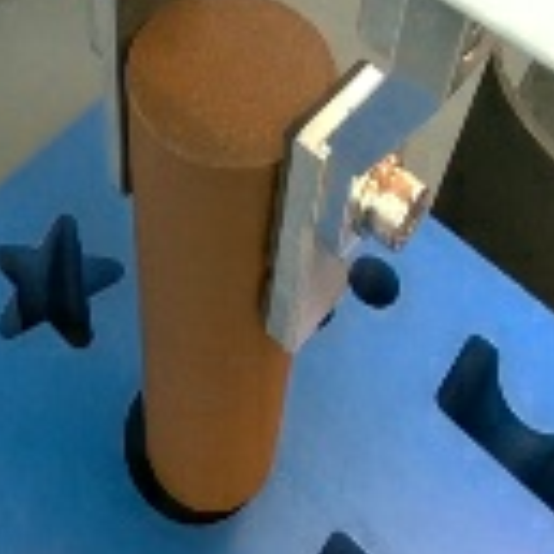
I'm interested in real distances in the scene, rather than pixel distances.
measured distance the point at (49, 332) to the point at (100, 83): 17.5 cm
3D dist the point at (264, 375) to the point at (234, 319): 2.0 cm
the point at (337, 118) range from camera: 11.6 cm
camera range gap the point at (49, 332) over the point at (234, 319): 7.0 cm
the point at (100, 83) vs the point at (40, 354) farther: the point at (100, 83)
the point at (367, 319) depth: 23.8 cm
